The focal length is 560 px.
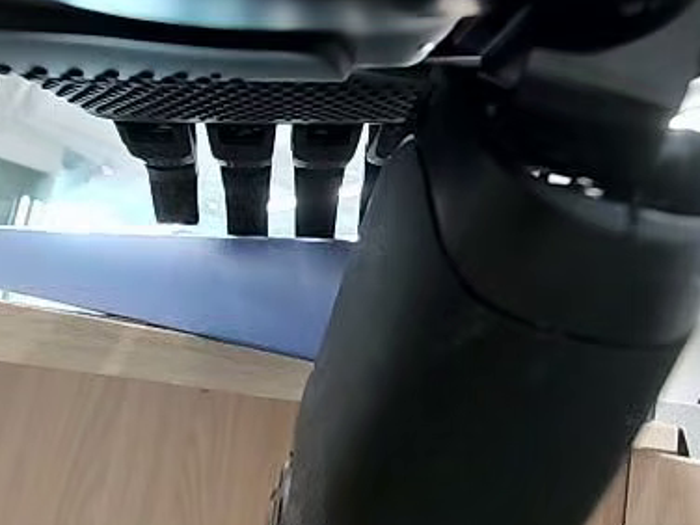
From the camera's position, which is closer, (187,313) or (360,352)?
(360,352)

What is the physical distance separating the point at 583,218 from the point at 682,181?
0.49 inches

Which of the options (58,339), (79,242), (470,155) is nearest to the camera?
(470,155)

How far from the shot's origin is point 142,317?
16.9 centimetres

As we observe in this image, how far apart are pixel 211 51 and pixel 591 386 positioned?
52mm

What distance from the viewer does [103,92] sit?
0.079m

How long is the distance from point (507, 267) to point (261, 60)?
0.034 meters

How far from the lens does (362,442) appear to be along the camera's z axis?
0.217 ft

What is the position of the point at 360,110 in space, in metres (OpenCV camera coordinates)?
(0.002, -0.024, 0.089)

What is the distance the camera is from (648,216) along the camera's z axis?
5.2cm

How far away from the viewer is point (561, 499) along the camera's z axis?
0.215 feet

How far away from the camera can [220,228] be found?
0.564 feet

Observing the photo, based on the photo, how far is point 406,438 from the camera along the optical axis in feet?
0.208

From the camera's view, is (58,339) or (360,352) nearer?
(360,352)

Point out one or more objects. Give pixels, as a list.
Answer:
- folder (177, 282)

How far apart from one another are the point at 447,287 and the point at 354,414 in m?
0.020

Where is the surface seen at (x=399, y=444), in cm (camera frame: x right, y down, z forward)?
(0.5, 2.0, 6.4)

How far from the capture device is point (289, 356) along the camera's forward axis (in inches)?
5.99
